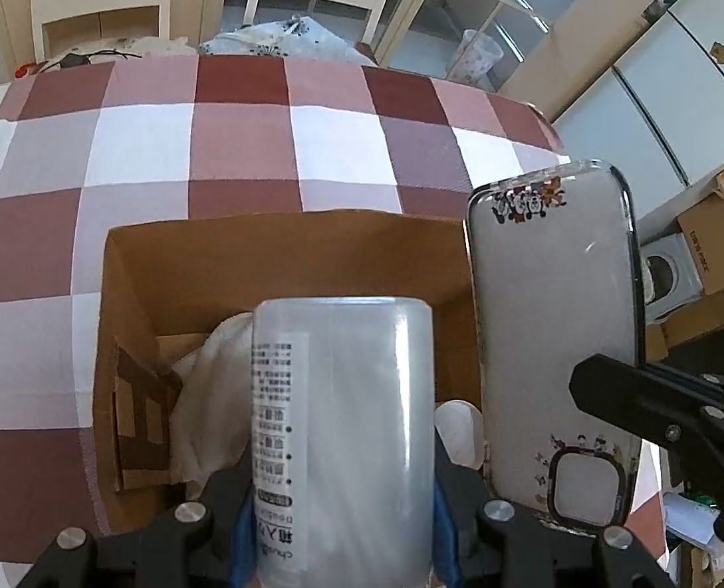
Along the viewing axis, pixel <25, 99> lies beyond pixel <590, 450> by 7 inches.
Of pixel <403, 217> and pixel <242, 79>, the one sitting further away is pixel <242, 79>.
Comparing how far pixel <415, 175> and pixel <361, 46> are from the camera, the farther is pixel <361, 46>.
Looking through the camera, pixel <248, 58> is about 17 inches away.
Taking depth into account, pixel <25, 99> and pixel <403, 217> are 19 inches apart.
